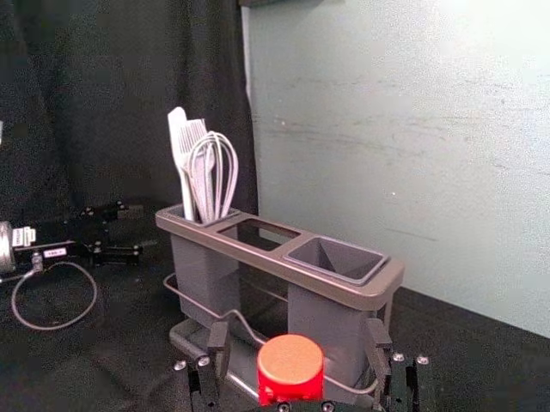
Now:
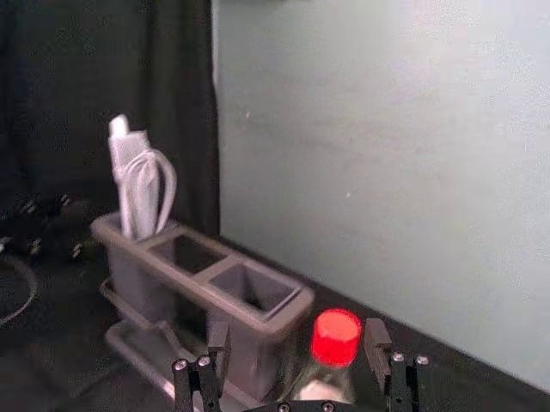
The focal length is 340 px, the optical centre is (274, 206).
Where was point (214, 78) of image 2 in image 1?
[247, 91]
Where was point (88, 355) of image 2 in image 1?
[154, 355]
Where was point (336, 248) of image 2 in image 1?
[384, 250]
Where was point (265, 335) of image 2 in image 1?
[363, 301]
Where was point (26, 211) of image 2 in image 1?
[86, 215]
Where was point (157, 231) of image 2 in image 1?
[222, 217]
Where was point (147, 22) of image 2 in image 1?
[182, 42]
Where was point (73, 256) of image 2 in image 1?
[134, 254]
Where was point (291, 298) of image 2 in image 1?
[382, 264]
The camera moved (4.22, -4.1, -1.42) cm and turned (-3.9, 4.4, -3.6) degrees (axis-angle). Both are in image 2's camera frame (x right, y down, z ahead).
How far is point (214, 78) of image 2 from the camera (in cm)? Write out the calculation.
In image 1: (247, 91)
Lens distortion: small
Without the rotation = (247, 91) rotated by (3.9, -4.4, 3.6) degrees = (228, 61)
Disparity in y = 61 − 78 = -17 px
Pixels from centre = 61 − 206 = -145 px
Depth = (focal length × move down − pixels from centre × move ahead) ÷ disparity = (340 × (-4.1) − (-145) × (-1.42)) ÷ (-17) = (-1394 − 205.9) ÷ (-17) = -1599.9 ÷ (-17) = 94.1 cm
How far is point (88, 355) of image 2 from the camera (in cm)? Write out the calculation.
In image 1: (154, 355)
Lens distortion: small
Without the rotation = (154, 355) rotated by (3.9, -4.4, 3.6) degrees = (119, 324)
Disparity in x = 119 − 88 = 31 px
Pixels from centre = 119 − 274 = -155 px
Depth = (focal length × move right − pixels from centre × move ahead) ÷ disparity = (340 × 4.22 − (-155) × (-1.42)) ÷ 31 = (1434.8 − 220.1) ÷ 31 = 1214.7 ÷ 31 = 39.2 cm
